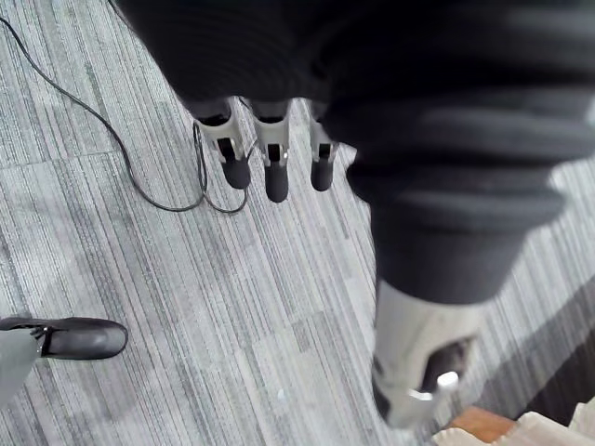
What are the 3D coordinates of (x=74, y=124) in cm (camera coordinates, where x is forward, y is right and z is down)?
(53.3, -44.1, -20.3)

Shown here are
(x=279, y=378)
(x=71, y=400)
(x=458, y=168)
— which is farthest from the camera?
(x=279, y=378)

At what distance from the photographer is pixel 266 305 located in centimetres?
63.5

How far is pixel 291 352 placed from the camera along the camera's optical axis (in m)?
0.640

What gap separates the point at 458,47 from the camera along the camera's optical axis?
0.141 feet

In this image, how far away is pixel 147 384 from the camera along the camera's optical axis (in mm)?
526

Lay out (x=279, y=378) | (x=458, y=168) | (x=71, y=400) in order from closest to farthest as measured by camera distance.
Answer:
(x=458, y=168) → (x=71, y=400) → (x=279, y=378)

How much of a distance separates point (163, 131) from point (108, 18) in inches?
10.10

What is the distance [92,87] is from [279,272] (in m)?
0.526

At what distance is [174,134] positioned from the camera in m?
0.593

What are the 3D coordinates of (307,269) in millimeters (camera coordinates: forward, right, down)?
(688, 2, 95)

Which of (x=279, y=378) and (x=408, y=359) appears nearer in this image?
(x=408, y=359)

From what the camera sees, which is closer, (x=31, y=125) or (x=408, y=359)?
(x=408, y=359)

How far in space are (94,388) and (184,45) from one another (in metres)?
0.642

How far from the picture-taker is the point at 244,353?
599 mm

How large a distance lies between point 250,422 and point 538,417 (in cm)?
69.8

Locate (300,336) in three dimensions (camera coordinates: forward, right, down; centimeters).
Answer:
(65.4, -1.4, 24.6)

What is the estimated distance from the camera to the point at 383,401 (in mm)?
81

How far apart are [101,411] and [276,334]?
0.337m

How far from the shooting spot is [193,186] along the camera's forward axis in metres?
0.598

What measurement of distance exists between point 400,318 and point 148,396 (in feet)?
2.048

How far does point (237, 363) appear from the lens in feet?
1.936

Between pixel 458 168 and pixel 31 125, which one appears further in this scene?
pixel 31 125
